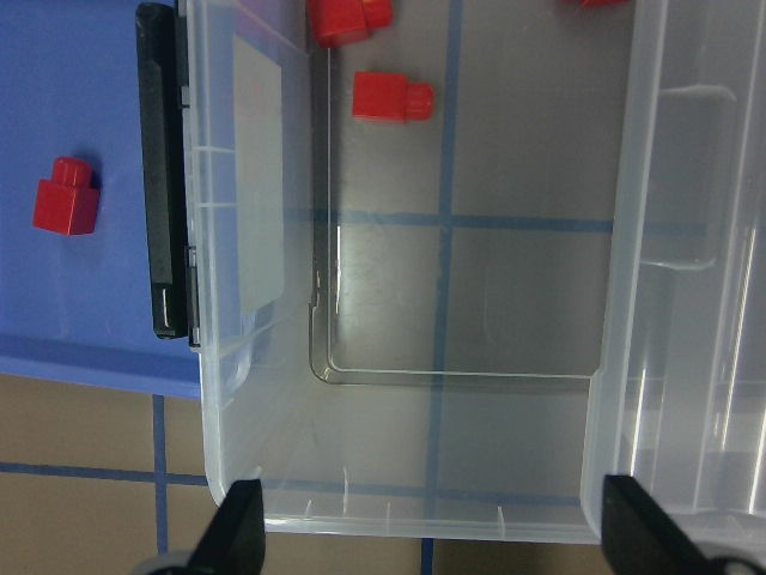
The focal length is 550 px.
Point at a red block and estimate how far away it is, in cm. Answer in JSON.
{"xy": [67, 200], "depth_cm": 42.6}
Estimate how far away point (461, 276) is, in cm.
44.7
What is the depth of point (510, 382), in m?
0.461
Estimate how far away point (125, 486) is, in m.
0.500
